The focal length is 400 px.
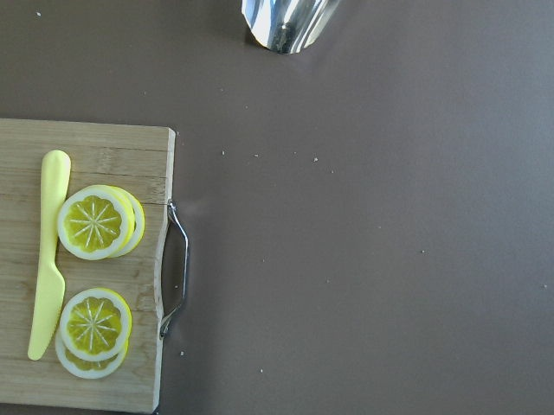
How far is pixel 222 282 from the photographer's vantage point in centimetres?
35.0

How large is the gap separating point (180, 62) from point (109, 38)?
6.7cm

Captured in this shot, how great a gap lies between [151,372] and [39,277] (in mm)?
120

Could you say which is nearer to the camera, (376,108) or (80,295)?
(80,295)

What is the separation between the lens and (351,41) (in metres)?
0.353

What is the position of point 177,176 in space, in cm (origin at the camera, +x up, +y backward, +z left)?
(2.6, -35.2, 8.9)

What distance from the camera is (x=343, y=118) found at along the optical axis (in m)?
0.352

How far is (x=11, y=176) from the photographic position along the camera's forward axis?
33.6 centimetres

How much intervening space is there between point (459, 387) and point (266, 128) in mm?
282

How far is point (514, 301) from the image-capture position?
1.140ft

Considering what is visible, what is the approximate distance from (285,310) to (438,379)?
146 mm

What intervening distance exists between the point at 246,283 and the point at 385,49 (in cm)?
23.9

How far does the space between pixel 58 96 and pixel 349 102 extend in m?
0.257

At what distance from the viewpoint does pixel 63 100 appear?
0.354 meters

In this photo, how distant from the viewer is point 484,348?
1.139ft

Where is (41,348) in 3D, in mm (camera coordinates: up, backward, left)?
(-119, -332, 197)

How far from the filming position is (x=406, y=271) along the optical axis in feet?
1.144

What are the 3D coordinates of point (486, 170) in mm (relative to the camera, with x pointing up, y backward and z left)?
(31, -350, -183)

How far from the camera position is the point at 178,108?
0.353 m

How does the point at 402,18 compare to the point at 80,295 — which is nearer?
the point at 80,295
